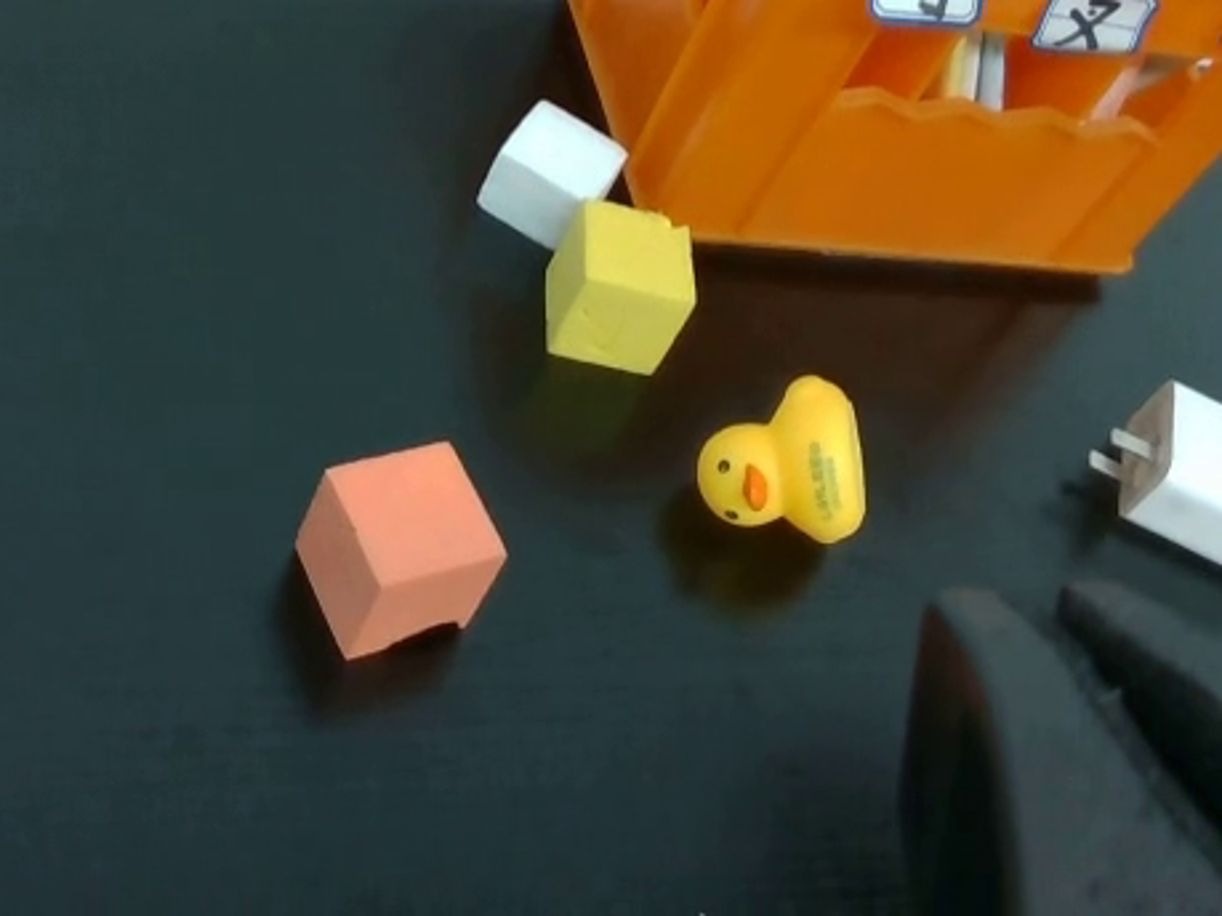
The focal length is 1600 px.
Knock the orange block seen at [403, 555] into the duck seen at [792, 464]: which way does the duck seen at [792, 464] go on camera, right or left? right
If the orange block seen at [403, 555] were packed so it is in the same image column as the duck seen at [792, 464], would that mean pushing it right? yes
